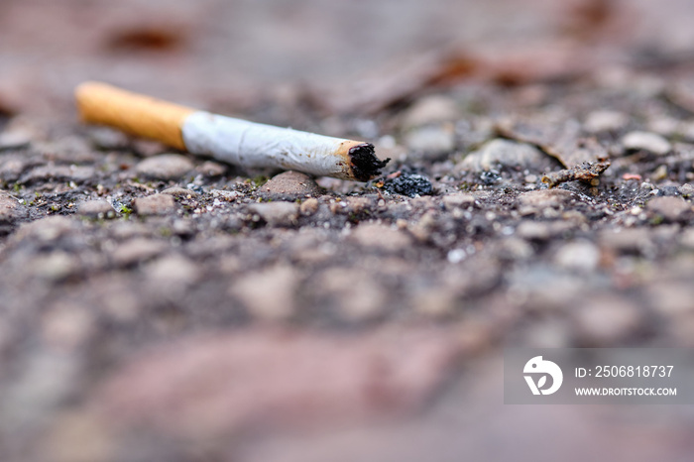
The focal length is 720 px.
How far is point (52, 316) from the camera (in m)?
0.104
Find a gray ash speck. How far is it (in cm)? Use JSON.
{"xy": [409, 184], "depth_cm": 14.2}
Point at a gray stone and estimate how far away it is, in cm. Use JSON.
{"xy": [505, 157], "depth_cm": 15.4}
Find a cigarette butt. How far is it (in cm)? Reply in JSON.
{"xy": [227, 136], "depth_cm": 15.2}
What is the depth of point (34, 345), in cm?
10.1
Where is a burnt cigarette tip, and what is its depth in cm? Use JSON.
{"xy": [366, 162], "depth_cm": 13.5}
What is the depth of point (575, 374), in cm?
10.1
